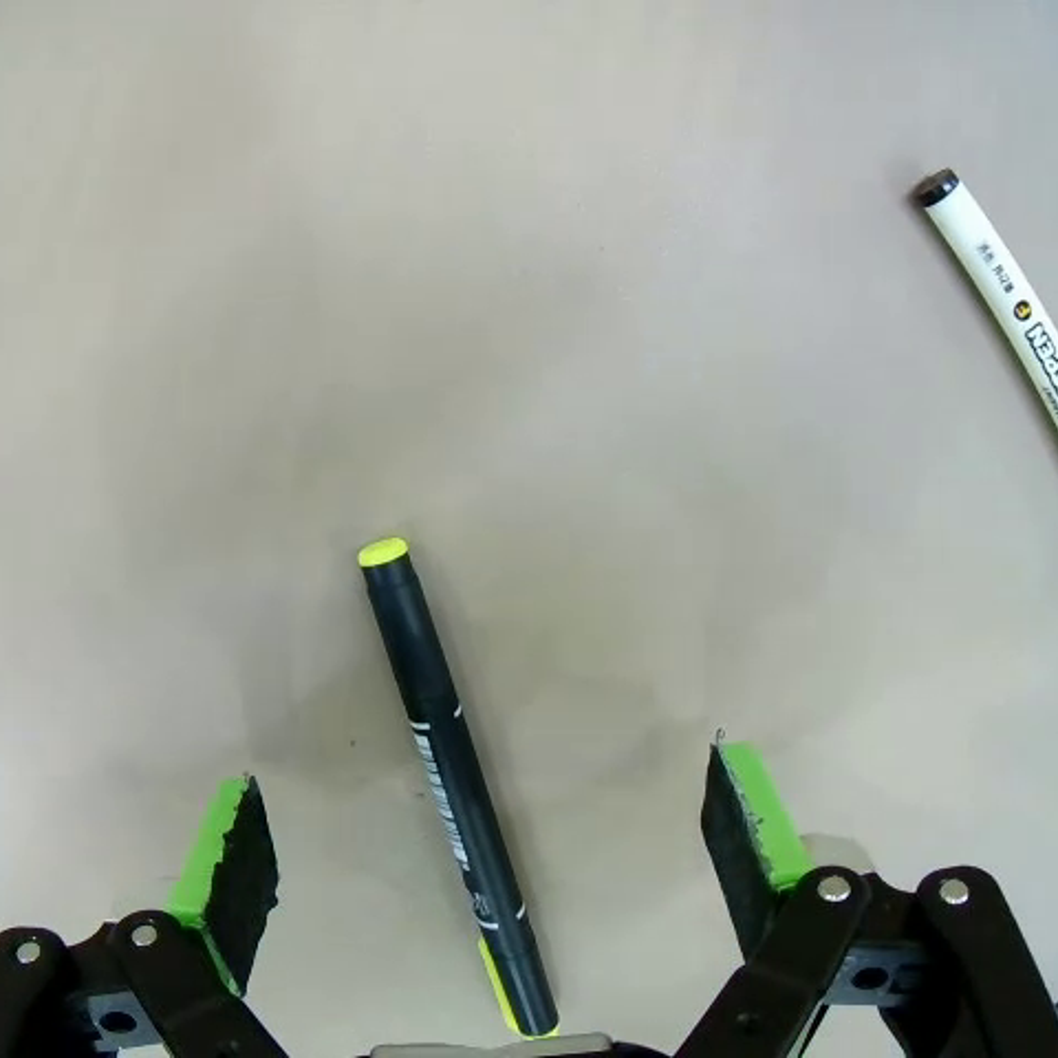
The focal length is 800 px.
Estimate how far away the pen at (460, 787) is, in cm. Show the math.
Actual size ≈ 1.1 cm
Endpoints: (432, 797), (484, 780)
Size in the image = √((484 − 432)² + (797 − 780)²) = 55 px
Depth = focal length × actual size ÷ size in the image = 800 × 1.1 ÷ 55 = 16.0 cm
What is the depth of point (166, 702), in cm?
16.1
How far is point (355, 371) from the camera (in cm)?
14.1
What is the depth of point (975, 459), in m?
0.14
